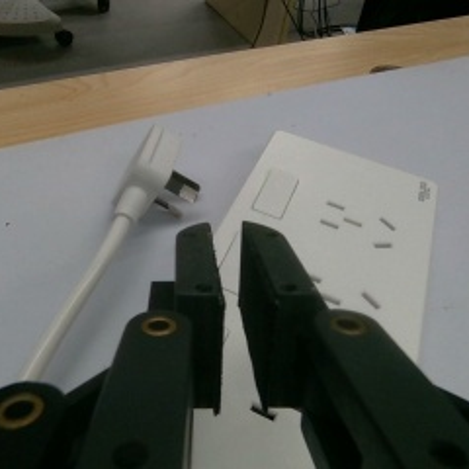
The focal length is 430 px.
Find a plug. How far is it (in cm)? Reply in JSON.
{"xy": [151, 176], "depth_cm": 18.8}
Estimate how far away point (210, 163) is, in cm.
24.3
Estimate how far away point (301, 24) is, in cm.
153.7
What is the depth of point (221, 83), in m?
0.339
